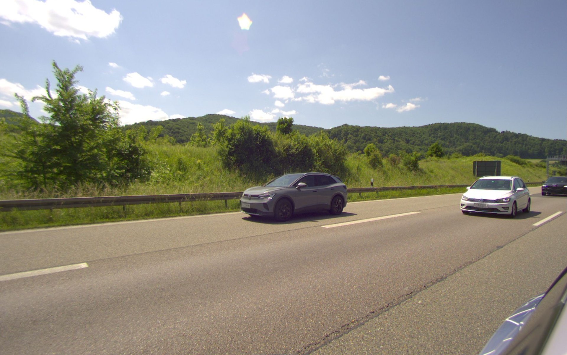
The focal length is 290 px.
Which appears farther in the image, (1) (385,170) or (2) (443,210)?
(1) (385,170)

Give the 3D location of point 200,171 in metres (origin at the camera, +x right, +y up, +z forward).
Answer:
(-4.90, 0.17, 18.17)

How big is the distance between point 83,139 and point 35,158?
6.68ft

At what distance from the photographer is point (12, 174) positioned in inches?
490

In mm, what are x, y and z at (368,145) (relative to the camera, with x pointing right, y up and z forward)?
(9339, 2849, 30866)

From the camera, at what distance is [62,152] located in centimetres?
1337

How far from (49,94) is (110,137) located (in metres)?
3.03

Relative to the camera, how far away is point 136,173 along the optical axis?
1606 centimetres

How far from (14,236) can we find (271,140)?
52.5ft

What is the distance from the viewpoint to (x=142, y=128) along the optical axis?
2996 centimetres

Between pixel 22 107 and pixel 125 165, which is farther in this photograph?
pixel 125 165

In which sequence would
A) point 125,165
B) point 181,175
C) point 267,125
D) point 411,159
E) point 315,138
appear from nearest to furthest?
point 125,165 < point 181,175 < point 267,125 < point 315,138 < point 411,159

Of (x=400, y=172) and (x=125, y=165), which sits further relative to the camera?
(x=400, y=172)

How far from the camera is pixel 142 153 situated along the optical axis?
1689 cm

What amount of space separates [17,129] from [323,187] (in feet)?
46.1

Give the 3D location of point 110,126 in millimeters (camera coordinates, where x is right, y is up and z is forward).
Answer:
(-9230, 2488, 16035)

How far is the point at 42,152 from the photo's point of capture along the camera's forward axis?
12.7m

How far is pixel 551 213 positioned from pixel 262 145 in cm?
1577

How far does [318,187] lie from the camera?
1076 centimetres

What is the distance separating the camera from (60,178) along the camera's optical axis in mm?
15347

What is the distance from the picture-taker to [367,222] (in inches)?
378

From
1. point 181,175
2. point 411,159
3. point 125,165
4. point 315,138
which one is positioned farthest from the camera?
point 411,159

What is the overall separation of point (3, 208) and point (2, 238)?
1854mm
